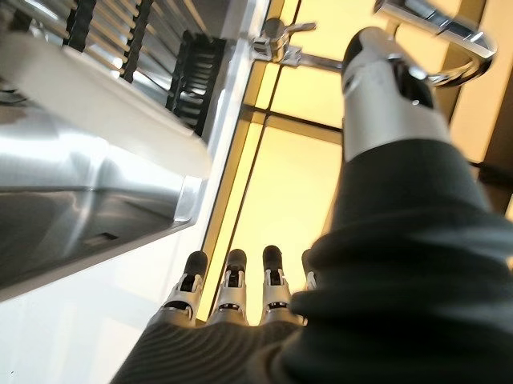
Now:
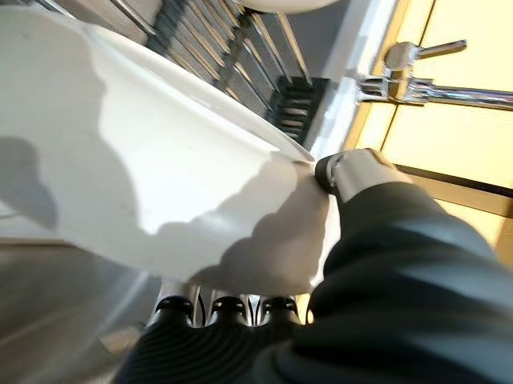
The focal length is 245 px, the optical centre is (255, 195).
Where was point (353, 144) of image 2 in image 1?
[251, 94]
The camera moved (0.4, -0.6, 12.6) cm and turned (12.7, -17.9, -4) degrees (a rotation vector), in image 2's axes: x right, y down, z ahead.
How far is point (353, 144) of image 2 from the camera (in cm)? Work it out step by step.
Same point in image 1: (251, 94)
Lens distortion: small
Corrected for the turn = (251, 94) rotated by (-12.7, 17.9, 4) degrees = (333, 153)
Shift in x = 333 - 353 = -20 px
Pixels from centre = 333 - 255 = 78 px
Depth = (focal length * move right - pixels from centre * move ahead) / shift = (245 * 0.4 - 78 * 12.6) / (-20) = (98 - 982.8) / (-20) = -884.8 / (-20) = 44.2 cm
